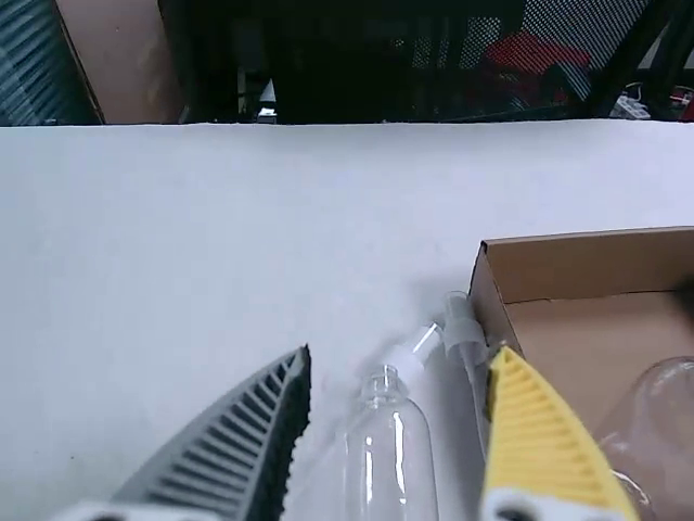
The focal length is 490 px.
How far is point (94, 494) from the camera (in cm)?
24.2
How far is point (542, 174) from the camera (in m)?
0.40
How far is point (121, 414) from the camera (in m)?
0.27
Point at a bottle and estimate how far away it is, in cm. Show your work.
Location: (388, 467)
Edges: (345, 442), (429, 442)
Size in the image = 429 - 345 = 84 px
Actual size ~ 4.4 cm
Depth = focal length * actual size / size in the image = 490 * 4.4 / 84 = 25.7 cm
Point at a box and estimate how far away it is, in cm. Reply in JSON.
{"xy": [587, 304], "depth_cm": 30.6}
